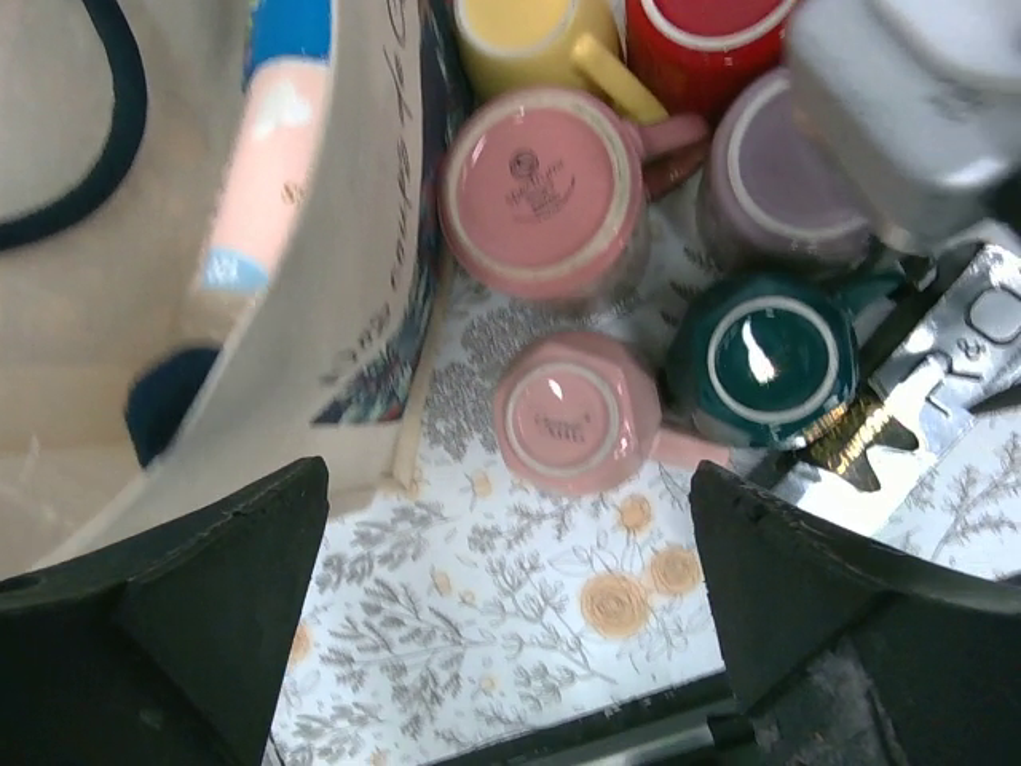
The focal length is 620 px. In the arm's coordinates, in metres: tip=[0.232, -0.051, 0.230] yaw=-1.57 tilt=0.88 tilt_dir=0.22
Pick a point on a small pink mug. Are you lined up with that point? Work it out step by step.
Small pink mug: at (579, 415)
Spot straight below the gripper: (573, 434)
Error right in the picture ≈ 0.002 m
Error up in the picture ≈ 0.008 m
Picture right, in the arm's axes = (cos(yaw), sin(yaw)) = (cos(-1.57), sin(-1.57)) = (0.001, -1.000)
Picture up, in the arm's axes = (-sin(yaw), cos(yaw)) = (1.000, 0.001)
Move = error right × picture right + error up × picture up = 0.002 × (0.001, -1.000) + 0.008 × (1.000, 0.001) = (0.008, -0.002) m
Goal = tip + move = (0.232, -0.051) + (0.008, -0.002) = (0.240, -0.053) m
Distance to move = √(0.008² + (-0.002)²) = 0.008 m
Lined up (within 0.02 m)? 0.008 < 0.02, so yes
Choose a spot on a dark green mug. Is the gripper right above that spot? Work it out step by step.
Dark green mug: at (760, 367)
Spot straight below the gripper: (573, 434)
Error right in the picture ≈ 0.071 m
Error up in the picture ≈ 0.028 m
Picture right, in the arm's axes = (cos(yaw), sin(yaw)) = (cos(-1.57), sin(-1.57)) = (0.001, -1.000)
Picture up, in the arm's axes = (-sin(yaw), cos(yaw)) = (1.000, 0.001)
Move = error right × picture right + error up × picture up = 0.071 × (0.001, -1.000) + 0.028 × (1.000, 0.001) = (0.028, -0.071) m
Goal = tip + move = (0.232, -0.051) + (0.028, -0.071) = (0.260, -0.122) m
Distance to move = √(0.028² + (-0.071)²) = 0.076 m
Lined up (within 0.02 m)? 0.076 ≥ 0.02, so no
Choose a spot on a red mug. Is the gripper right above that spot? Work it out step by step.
Red mug: at (696, 51)
Spot straight below the gripper: (573, 434)
Error right in the picture ≈ 0.047 m
Error up in the picture ≈ 0.163 m
Picture right, in the arm's axes = (cos(yaw), sin(yaw)) = (cos(-1.57), sin(-1.57)) = (0.001, -1.000)
Picture up, in the arm's axes = (-sin(yaw), cos(yaw)) = (1.000, 0.001)
Move = error right × picture right + error up × picture up = 0.047 × (0.001, -1.000) + 0.163 × (1.000, 0.001) = (0.163, -0.047) m
Goal = tip + move = (0.232, -0.051) + (0.163, -0.047) = (0.395, -0.098) m
Distance to move = √(0.163² + (-0.047)²) = 0.170 m
Lined up (within 0.02 m)? 0.170 ≥ 0.02, so no
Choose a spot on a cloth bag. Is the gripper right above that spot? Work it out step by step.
Cloth bag: at (321, 371)
Spot straight below the gripper: (573, 434)
Error right in the picture ≈ -0.068 m
Error up in the picture ≈ 0.023 m
Picture right, in the arm's axes = (cos(yaw), sin(yaw)) = (cos(-1.57), sin(-1.57)) = (0.001, -1.000)
Picture up, in the arm's axes = (-sin(yaw), cos(yaw)) = (1.000, 0.001)
Move = error right × picture right + error up × picture up = -0.068 × (0.001, -1.000) + 0.023 × (1.000, 0.001) = (0.023, 0.068) m
Goal = tip + move = (0.232, -0.051) + (0.023, 0.068) = (0.255, 0.017) m
Distance to move = √(0.023² + 0.068²) = 0.072 m
Lined up (within 0.02 m)? 0.072 ≥ 0.02, so no
